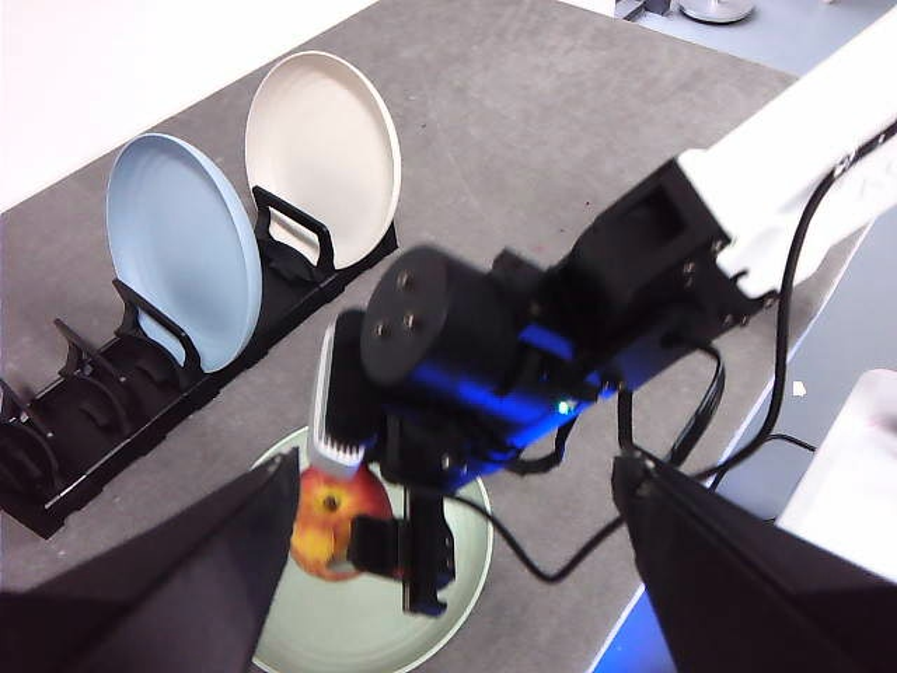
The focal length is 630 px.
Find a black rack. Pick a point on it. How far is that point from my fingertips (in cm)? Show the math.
Where the fingertips would meet: pixel (458, 466), depth ≈ 13.3 cm
Black rack: pixel (83, 421), depth ≈ 55.1 cm
Ahead = object depth − fingertip depth = 55.1 − 13.3 = 41.8 cm
Right of the fingertips ≈ -32.3 cm
Down from the fingertips ≈ 4.5 cm
Straight-line distance = √(ahead² + right² + down²) = √(41.8² + (-32.3)² + 4.5²) = 53.0 cm
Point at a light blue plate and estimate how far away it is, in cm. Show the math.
Pixel: (182, 250)
Edge pixels: (154, 133), (214, 372)
Span in pixels = √((214 − 154)² + (372 − 133)²) = 246 px
Actual span ≈ 19.9 cm
Distance = focal length × actual span ÷ span in pixels = 630 × 19.9 ÷ 246 = 51.0 cm
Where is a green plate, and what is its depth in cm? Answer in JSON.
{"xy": [351, 626], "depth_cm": 43.9}
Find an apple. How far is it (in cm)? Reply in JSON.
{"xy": [325, 522], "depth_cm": 30.6}
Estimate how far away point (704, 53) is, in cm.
87.1
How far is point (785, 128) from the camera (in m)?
0.242
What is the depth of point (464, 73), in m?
0.878
